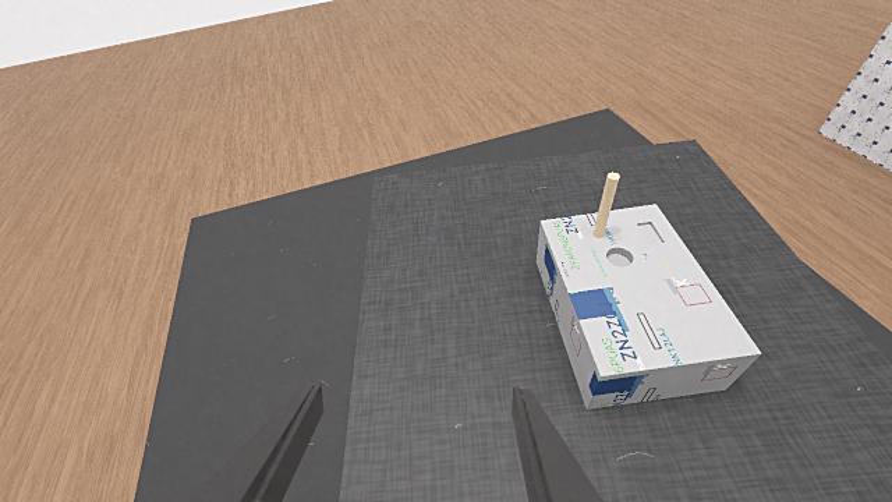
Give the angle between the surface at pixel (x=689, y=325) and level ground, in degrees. 0
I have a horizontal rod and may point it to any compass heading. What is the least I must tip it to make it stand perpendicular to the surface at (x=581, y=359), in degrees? 0
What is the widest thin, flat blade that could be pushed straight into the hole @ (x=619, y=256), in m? 0.02
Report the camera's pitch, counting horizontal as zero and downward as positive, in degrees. 47
